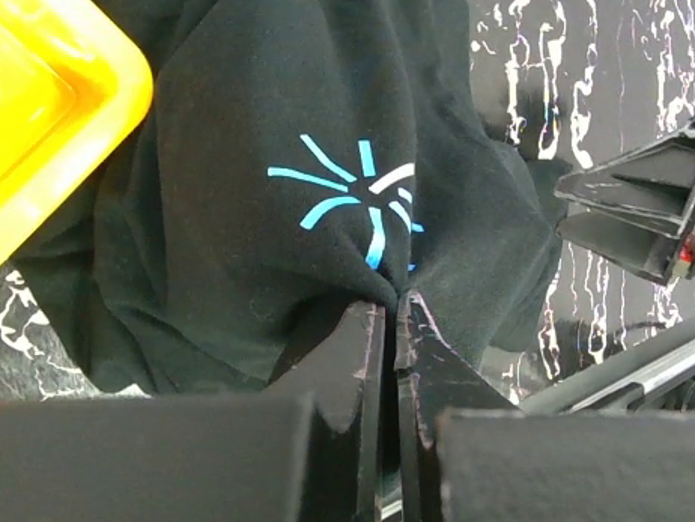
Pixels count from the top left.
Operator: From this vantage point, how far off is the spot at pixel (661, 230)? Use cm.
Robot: Approximately 32.5 cm.
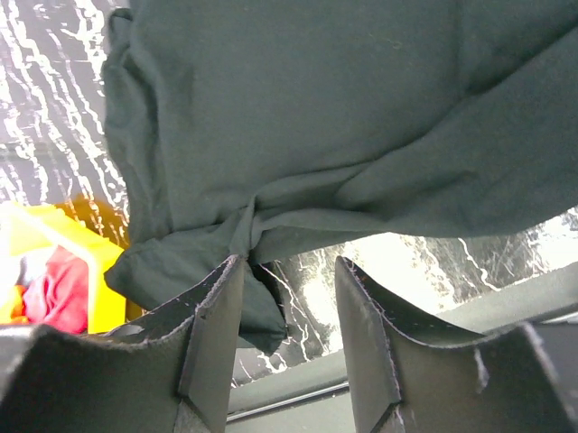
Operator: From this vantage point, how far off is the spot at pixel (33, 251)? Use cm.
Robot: Approximately 59.4 cm.
